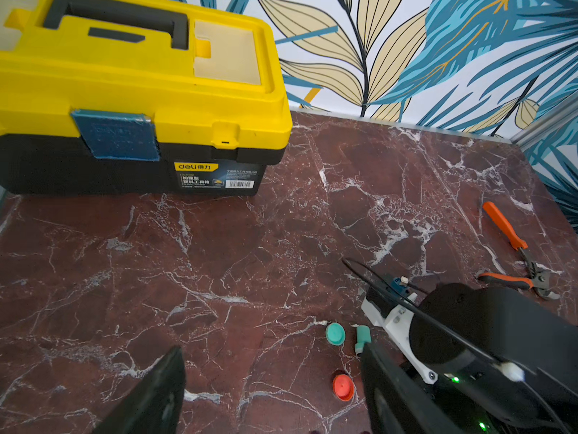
Relative to the jaws, the side-to-side position of the yellow toolbox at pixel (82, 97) is 168 mm left.
Measured along the approach axis, the fingertips are short of the yellow toolbox by 173 mm.
Distance from the fingertips to the teal cap at pixel (335, 335): 277 mm.
